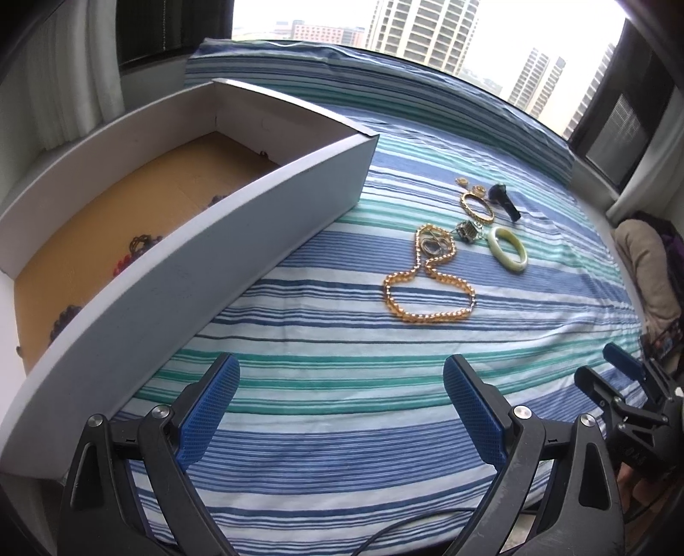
Q1. How far is the box at (240, 239) from me, looking through this camera (mm)?
A1. 177 mm.

Q2. is the camera less than 100 mm away from the bed at (342, 448)
A2. No.

Q3. So how far away from us is the spot at pixel (241, 161) in this picture (mm)?
A3. About 330 mm.

Q4. How far away does the spot at pixel (492, 203) sit from the point where this was shot (mm)?
A4. I'd say 403 mm.

Q5. Say how much deeper the spot at pixel (181, 101) sits than the spot at pixel (266, 505). Give it in mm.
A5. That's about 140 mm.

Q6. The spot at pixel (379, 288) is how far from the camera (mm)?
A6. That's 260 mm.

Q7. Is the spot at pixel (321, 210) or the spot at pixel (167, 346) the nearer one?
A7. The spot at pixel (167, 346) is closer.

